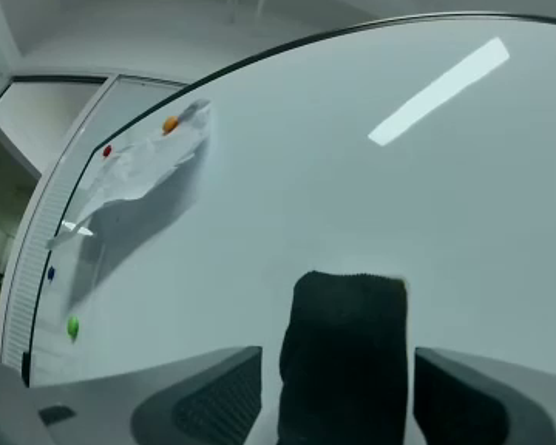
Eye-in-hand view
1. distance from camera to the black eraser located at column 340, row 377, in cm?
Maybe 7.7cm.
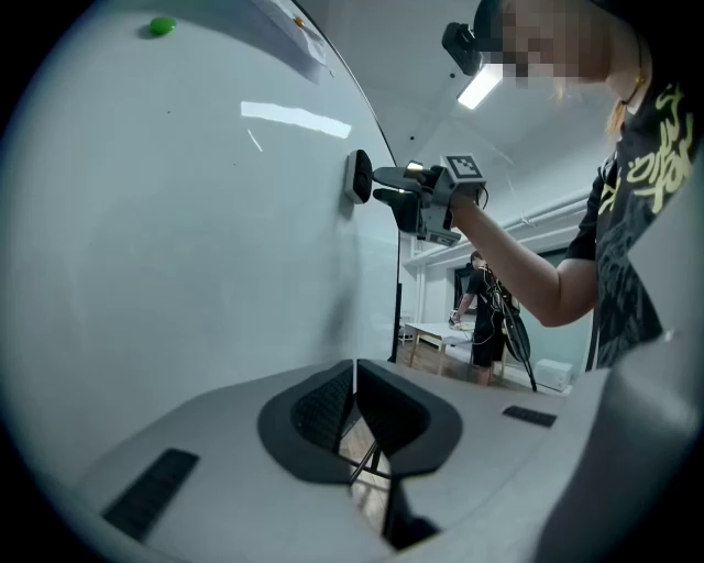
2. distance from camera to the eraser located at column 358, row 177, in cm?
Maybe 28.4cm.
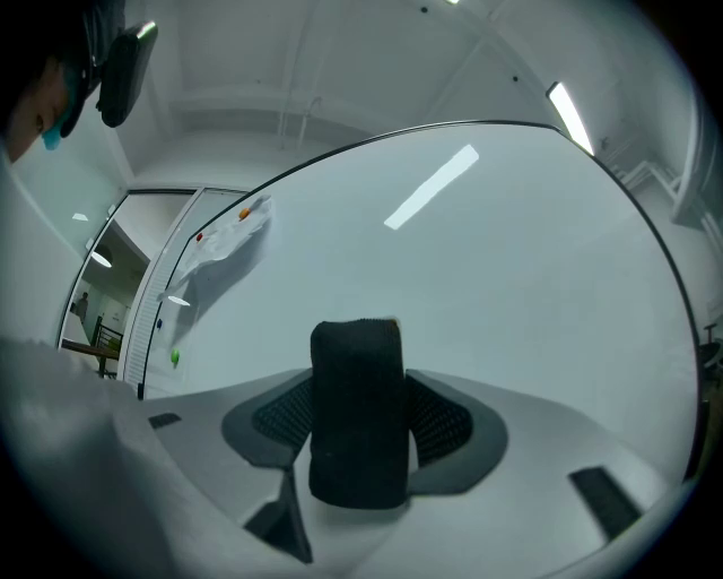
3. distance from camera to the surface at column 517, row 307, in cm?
Maybe 9.4cm.
